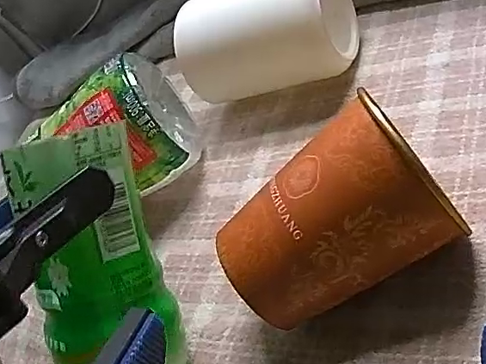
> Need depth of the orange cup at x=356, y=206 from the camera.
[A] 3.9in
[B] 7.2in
B
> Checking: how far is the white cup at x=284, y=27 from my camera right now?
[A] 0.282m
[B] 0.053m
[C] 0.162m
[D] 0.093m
A
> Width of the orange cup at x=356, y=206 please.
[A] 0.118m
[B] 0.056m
B
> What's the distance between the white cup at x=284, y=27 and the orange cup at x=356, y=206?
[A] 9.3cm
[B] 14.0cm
B
